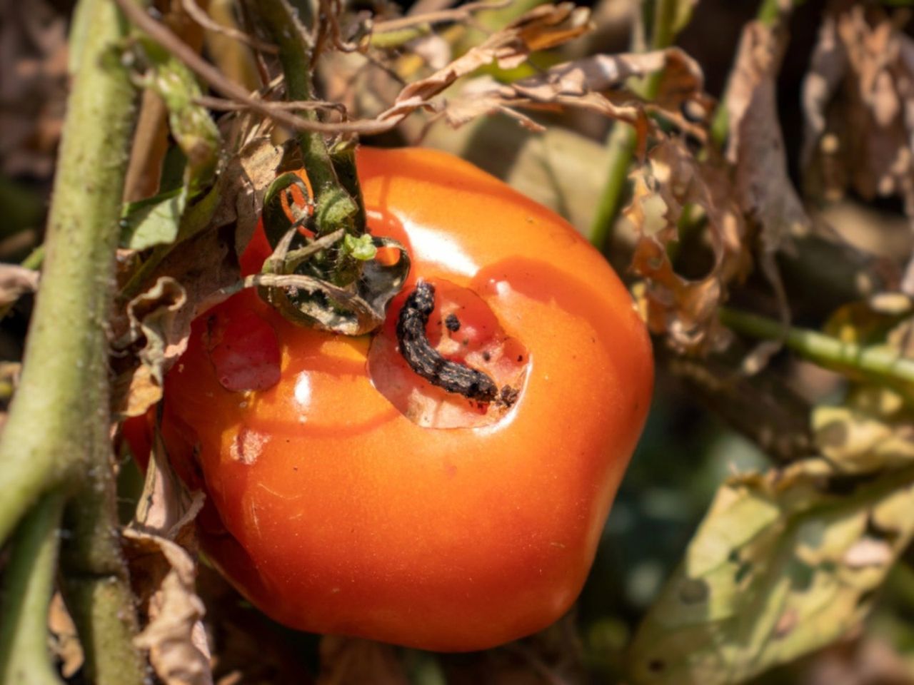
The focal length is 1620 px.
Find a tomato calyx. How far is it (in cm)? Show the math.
Location: (325, 265)
Edges: (265, 203), (382, 320)
Apparent size = √((382 - 265)² + (320 - 203)²) = 165 px
Physical size ≈ 2.2 cm
Depth = focal length · physical size / apparent size = 1620 · 2.2 / 165 = 21.6 cm
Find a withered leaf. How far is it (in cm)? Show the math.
Location: (586, 88)
Edges: (447, 105), (701, 75)
Apparent size = √((701 - 447)² + (105 - 75)²) = 256 px
Physical size ≈ 4.0 cm
Depth = focal length · physical size / apparent size = 1620 · 4.0 / 256 = 25.3 cm
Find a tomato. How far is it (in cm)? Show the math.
Location: (411, 447)
Edges: (243, 594), (598, 254)
Apparent size = √((598 - 243)² + (594 - 254)²) = 492 px
Physical size ≈ 6.7 cm
Depth = focal length · physical size / apparent size = 1620 · 6.7 / 492 = 22.1 cm
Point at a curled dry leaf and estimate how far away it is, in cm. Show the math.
Location: (762, 144)
Edges: (748, 23), (782, 303)
Apparent size = √((782 - 748)² + (303 - 23)²) = 282 px
Physical size ≈ 5.1 cm
Depth = focal length · physical size / apparent size = 1620 · 5.1 / 282 = 29.3 cm
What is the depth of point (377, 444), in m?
0.213
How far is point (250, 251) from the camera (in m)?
0.225
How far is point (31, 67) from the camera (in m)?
0.356
